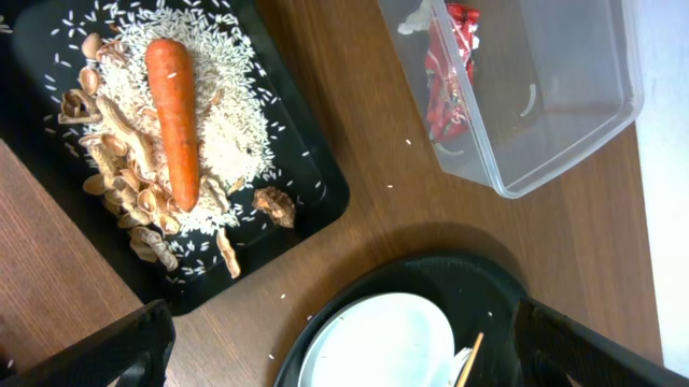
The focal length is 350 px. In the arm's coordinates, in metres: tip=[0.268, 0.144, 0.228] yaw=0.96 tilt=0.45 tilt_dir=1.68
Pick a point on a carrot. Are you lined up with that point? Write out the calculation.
Carrot: pixel (168, 58)
Where the gripper would land: (253, 190)
Offset right in the picture ≈ -0.059 m
Offset up in the picture ≈ 0.102 m
Picture right, in the arm's axes = (cos(yaw), sin(yaw)) = (cos(0.96), sin(0.96)) = (0.574, 0.819)
Picture up, in the arm's axes = (-sin(yaw), cos(yaw)) = (-0.819, 0.574)
Move = offset right * picture right + offset up * picture up = -0.059 * (0.574, 0.819) + 0.102 * (-0.819, 0.574) = (-0.117, 0.010) m
New position = tip + move = (0.268, 0.144) + (-0.117, 0.010) = (0.151, 0.154) m
Length of the move = sqrt((-0.117)^2 + 0.010^2) = 0.117 m
Lined up (within 0.02 m)? 0.117 >= 0.02, so no
